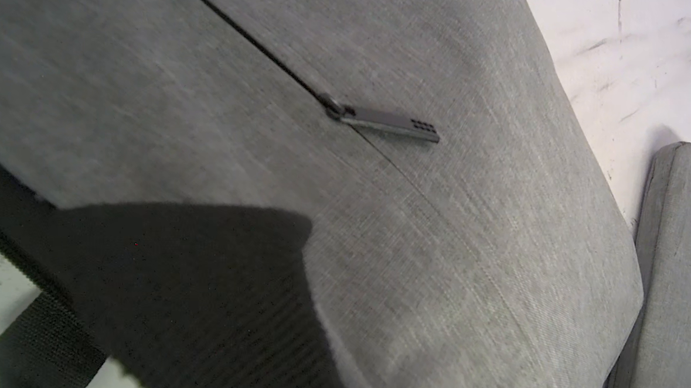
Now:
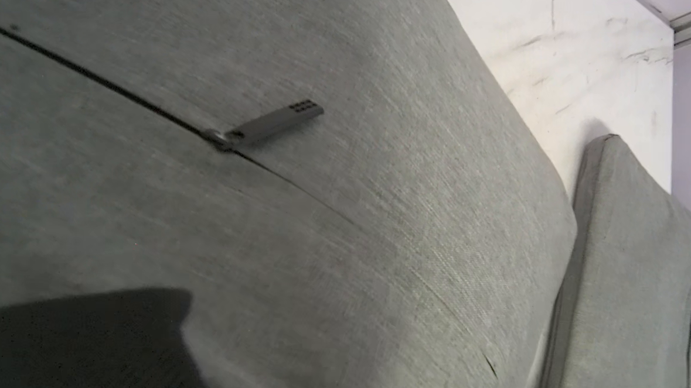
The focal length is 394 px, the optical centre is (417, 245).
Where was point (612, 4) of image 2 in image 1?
[682, 3]
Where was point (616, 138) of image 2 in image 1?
[687, 146]
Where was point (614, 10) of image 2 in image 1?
[685, 9]
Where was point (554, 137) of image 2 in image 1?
[619, 145]
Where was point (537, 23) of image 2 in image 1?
[603, 25]
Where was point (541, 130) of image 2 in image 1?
[606, 138]
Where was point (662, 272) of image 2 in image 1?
out of view
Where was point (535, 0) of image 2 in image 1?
[601, 2]
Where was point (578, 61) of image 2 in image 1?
[646, 64]
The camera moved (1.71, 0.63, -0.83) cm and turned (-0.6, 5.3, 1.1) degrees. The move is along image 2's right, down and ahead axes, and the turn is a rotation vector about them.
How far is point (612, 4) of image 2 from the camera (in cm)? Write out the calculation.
Same point in image 1: (682, 3)
Lens distortion: small, but non-square pixels can throw off triangulation
Depth by eye ~ 47.8 cm
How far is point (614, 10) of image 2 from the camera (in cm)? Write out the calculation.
Same point in image 1: (685, 9)
Lens distortion: small, but non-square pixels can throw off triangulation
Depth by eye ~ 48.0 cm
